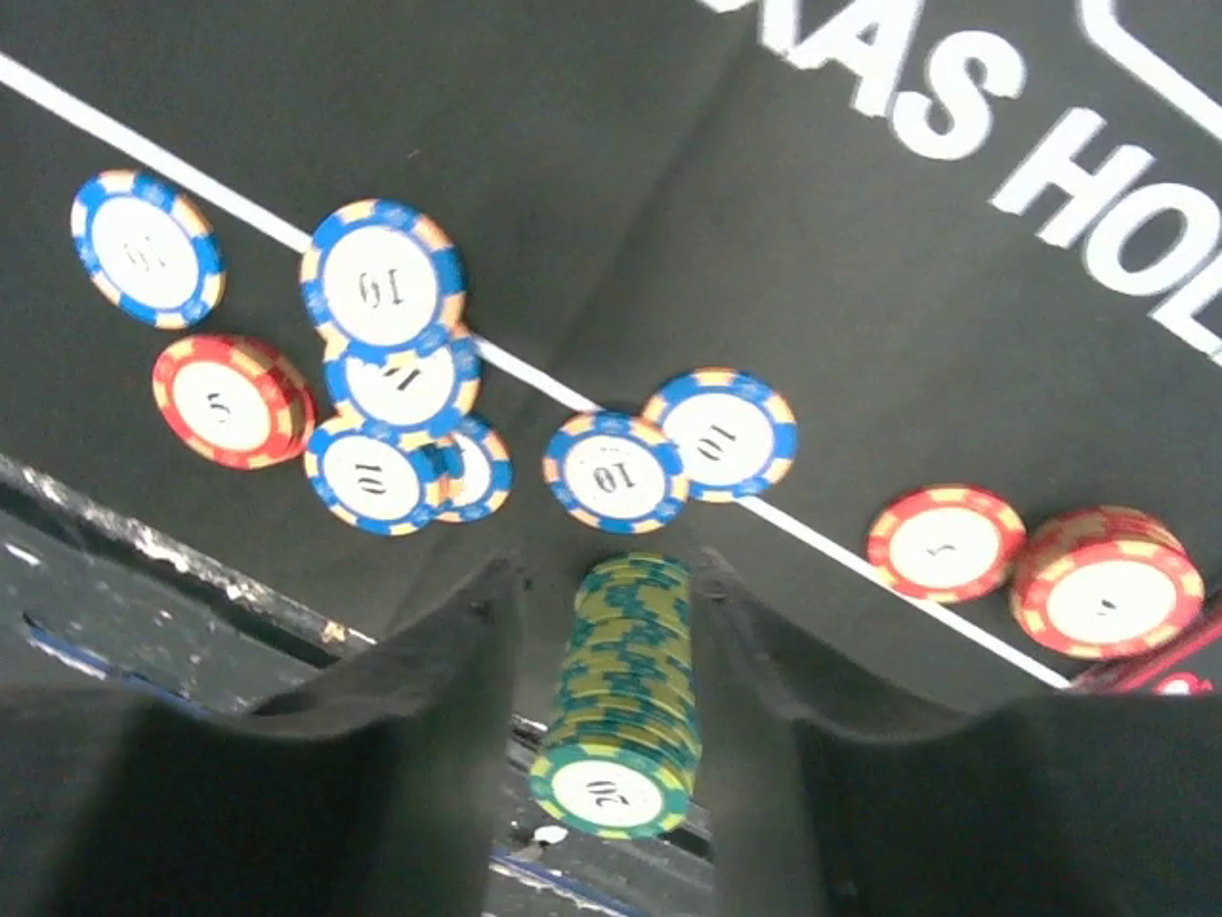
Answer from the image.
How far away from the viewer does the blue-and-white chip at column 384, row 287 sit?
The blue-and-white chip at column 384, row 287 sits about 18.3 cm away.

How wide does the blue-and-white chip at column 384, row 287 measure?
Something like 4.2 cm.

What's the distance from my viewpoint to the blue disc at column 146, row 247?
I'd say 19.1 cm.

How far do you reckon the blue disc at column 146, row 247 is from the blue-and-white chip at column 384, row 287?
It's about 6.6 cm.

